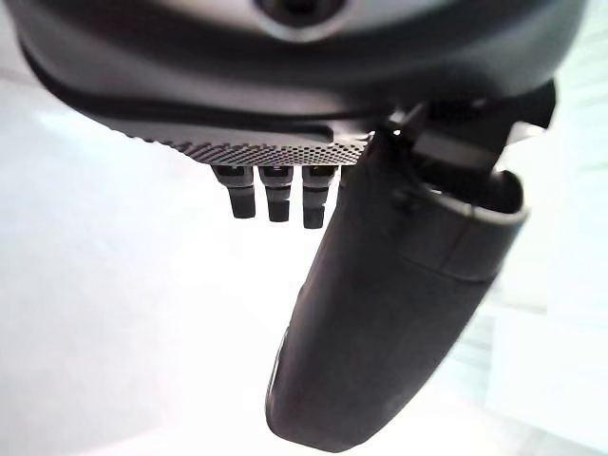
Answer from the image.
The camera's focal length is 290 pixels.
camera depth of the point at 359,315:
7 centimeters.
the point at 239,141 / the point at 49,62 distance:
3 centimeters.
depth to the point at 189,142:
7 centimeters.
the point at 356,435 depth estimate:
10 centimeters.
